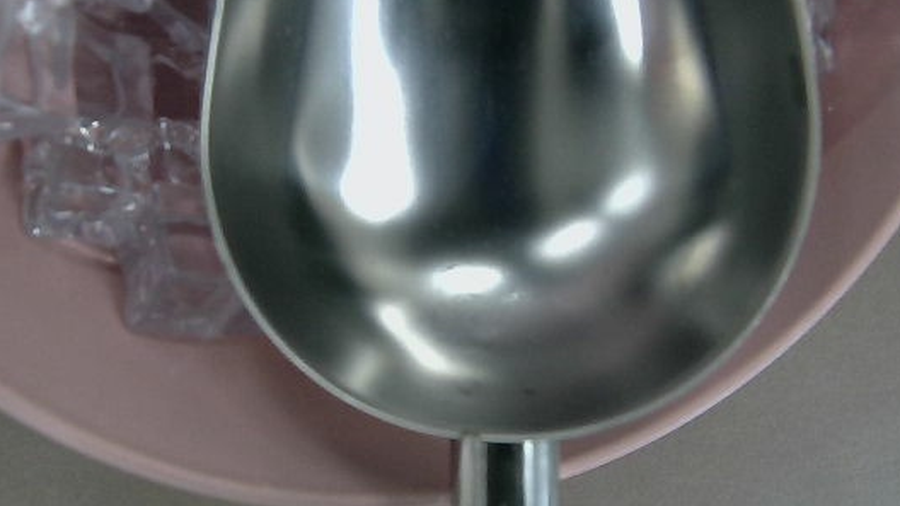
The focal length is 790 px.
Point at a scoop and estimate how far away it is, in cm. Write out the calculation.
Position in the image: (510, 125)
Opposite edges: (219, 236), (798, 236)
Size in pixels = 798 - 219 = 579 px
Real size ≈ 9.7 cm
Distance = focal length * real size / size in pixels = 790 * 9.7 / 579 = 13.2 cm
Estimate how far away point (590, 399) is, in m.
0.122
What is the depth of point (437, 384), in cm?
12.6
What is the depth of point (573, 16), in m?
0.139
